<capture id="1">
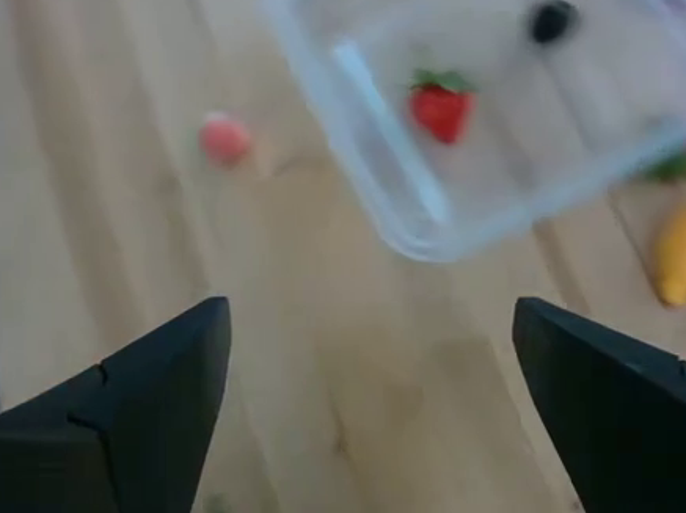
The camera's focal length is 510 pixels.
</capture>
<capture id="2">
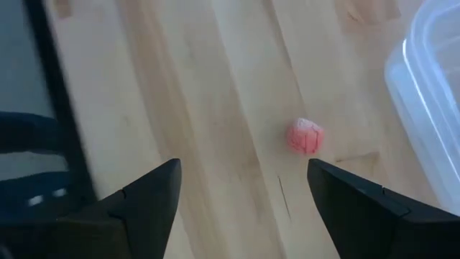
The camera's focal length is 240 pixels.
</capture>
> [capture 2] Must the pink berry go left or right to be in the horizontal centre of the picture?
left
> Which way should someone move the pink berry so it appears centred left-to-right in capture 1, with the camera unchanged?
right
